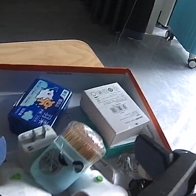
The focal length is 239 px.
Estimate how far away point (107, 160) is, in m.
0.293
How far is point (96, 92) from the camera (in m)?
0.305
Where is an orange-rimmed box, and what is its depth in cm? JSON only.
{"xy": [0, 103], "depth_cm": 33.8}
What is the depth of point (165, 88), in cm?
108.5
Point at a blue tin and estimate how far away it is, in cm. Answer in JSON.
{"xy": [40, 109], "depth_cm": 30.0}
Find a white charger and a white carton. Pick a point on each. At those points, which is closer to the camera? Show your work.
White charger: at (35, 140), depth ≈ 24.5 cm
White carton: at (114, 112), depth ≈ 28.3 cm
Compare the depths: 24.5 < 28.3
Closer to the camera: white charger
